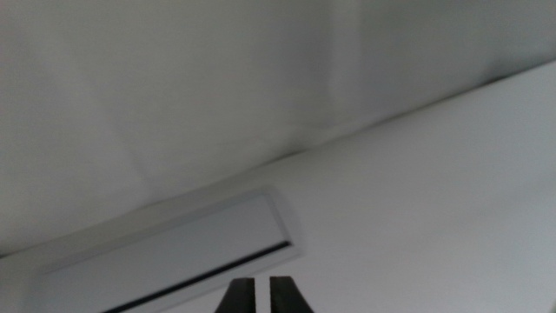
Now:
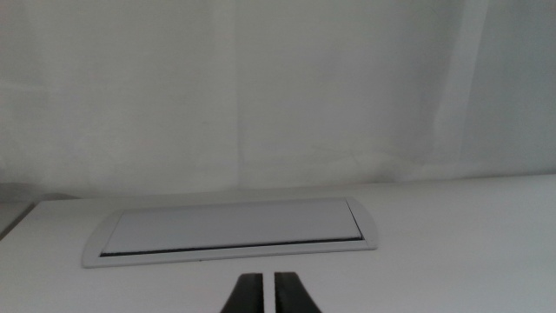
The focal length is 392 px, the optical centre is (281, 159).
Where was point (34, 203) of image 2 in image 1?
out of view
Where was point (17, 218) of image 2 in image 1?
out of view
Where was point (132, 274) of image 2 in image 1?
out of view
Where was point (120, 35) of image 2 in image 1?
out of view
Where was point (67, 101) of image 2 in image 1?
out of view
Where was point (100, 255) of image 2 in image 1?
out of view
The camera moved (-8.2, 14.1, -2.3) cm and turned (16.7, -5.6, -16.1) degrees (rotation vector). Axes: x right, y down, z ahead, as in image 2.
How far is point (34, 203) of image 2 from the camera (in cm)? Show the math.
Same point in image 1: out of view, so can't triangulate
Depth by eye ≈ 56.3 cm
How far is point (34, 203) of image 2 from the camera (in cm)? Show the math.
Same point in image 1: out of view, so can't triangulate
Depth by eye ≈ 56.7 cm
